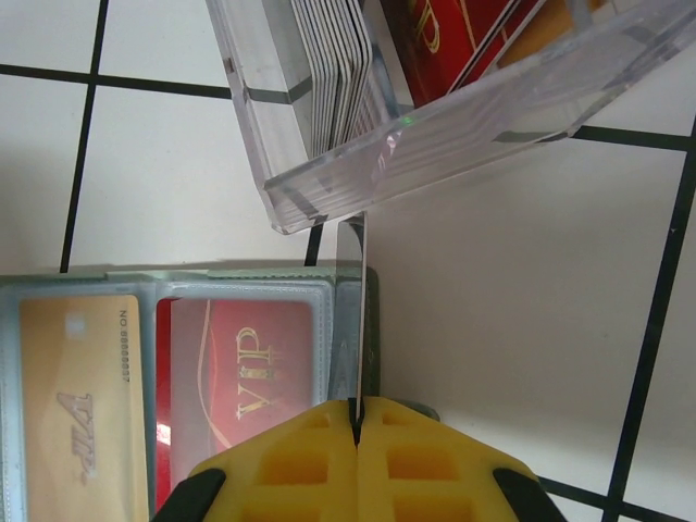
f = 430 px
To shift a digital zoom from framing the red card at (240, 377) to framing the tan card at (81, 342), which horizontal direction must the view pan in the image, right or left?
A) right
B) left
B
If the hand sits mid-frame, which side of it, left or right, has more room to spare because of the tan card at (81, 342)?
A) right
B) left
A
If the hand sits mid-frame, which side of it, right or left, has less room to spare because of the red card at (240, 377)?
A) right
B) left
B
